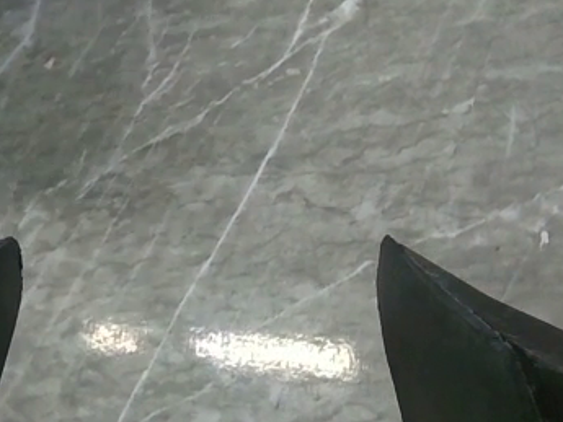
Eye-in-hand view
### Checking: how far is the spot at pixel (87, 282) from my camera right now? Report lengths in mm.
about 392 mm

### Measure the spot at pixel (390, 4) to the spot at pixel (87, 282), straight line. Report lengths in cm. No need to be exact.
about 26 cm

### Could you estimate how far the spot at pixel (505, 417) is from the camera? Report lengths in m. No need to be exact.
about 0.09 m

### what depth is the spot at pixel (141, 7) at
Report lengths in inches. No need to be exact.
about 18 in

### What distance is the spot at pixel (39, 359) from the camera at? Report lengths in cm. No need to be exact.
about 38 cm

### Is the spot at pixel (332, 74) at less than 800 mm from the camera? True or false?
true

